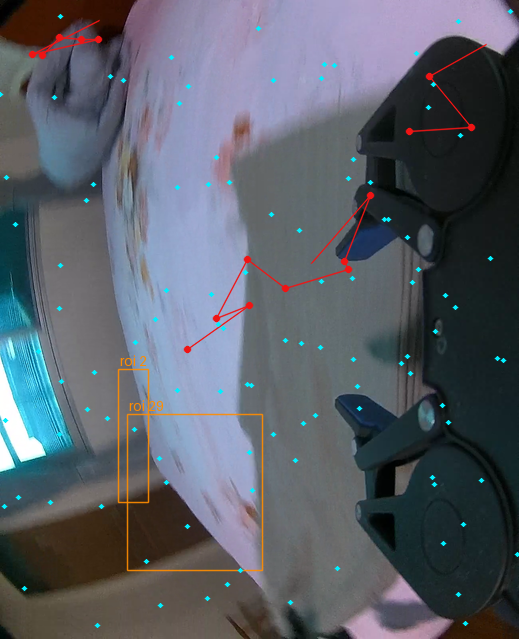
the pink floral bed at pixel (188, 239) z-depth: 1.4 feet
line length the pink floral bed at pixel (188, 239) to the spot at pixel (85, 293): 4.7 feet
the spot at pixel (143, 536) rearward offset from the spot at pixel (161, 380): 3.0 feet
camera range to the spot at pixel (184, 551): 6.2 feet
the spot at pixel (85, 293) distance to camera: 4.9 feet
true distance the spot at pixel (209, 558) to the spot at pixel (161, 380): 7.2 feet
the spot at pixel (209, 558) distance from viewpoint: 6.4 feet
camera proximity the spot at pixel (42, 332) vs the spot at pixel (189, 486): the spot at pixel (189, 486)
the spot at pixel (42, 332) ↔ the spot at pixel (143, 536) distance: 5.4 feet
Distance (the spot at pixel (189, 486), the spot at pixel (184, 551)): 5.7 feet
